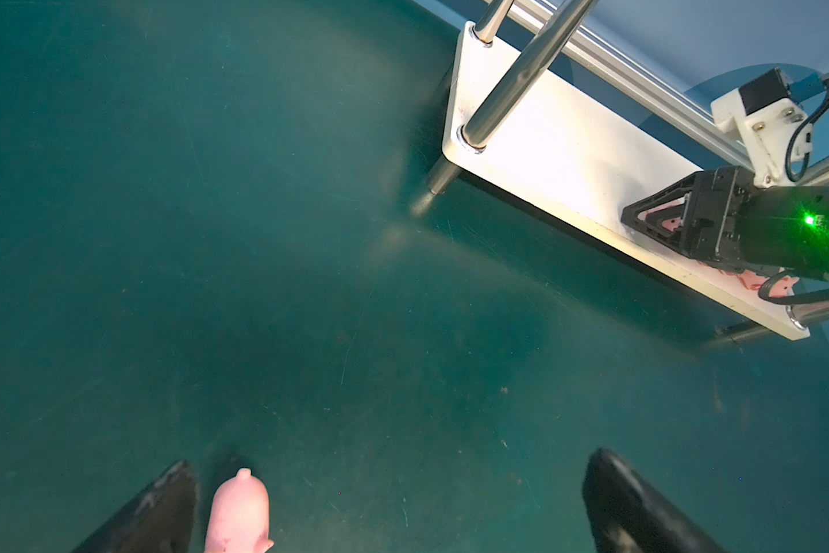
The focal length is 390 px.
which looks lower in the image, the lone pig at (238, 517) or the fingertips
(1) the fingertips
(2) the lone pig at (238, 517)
2
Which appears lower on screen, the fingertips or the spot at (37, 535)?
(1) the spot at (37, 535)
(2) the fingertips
1
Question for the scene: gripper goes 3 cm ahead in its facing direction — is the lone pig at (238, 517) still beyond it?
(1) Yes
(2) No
1
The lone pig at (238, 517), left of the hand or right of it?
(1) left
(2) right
1
